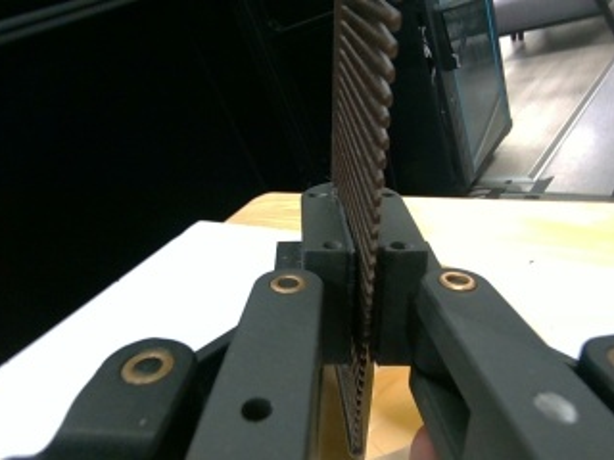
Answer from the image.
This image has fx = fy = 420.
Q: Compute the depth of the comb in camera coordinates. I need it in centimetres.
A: 8.5
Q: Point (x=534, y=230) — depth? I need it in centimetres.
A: 30.9
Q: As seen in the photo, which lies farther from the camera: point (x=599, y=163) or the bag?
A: No bag in view.
